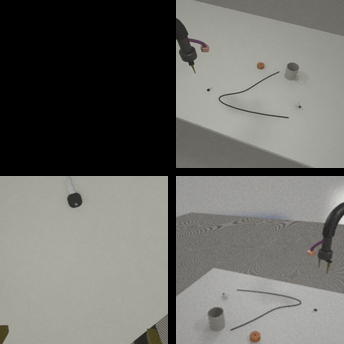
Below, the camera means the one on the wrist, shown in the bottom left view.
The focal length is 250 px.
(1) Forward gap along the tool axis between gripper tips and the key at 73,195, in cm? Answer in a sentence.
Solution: Only counting the approach direction, the key at 73,195 is forward of the fingertip plane by 23.3 cm.
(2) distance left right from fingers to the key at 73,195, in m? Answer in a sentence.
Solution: The lateral shift required before the jaws line up with the key at 73,195 is 0.027 m to the left.
